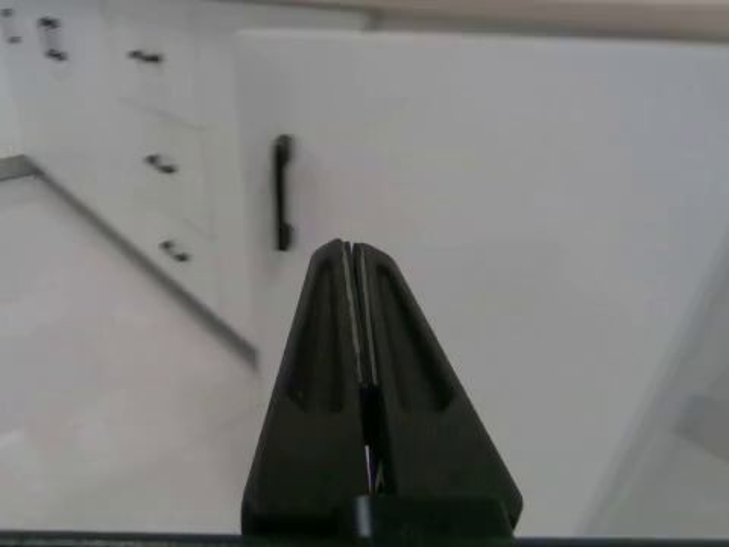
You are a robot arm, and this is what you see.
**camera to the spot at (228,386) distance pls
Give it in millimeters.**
Estimated at 1096 millimeters.

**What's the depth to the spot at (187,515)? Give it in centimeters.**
81.7 centimeters, roughly.

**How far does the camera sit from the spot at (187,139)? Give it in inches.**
It's about 36.6 inches away.

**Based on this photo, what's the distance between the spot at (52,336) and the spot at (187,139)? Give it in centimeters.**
That's roughly 68.5 centimeters.

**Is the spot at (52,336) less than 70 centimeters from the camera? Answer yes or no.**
No

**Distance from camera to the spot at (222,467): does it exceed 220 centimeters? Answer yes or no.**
No

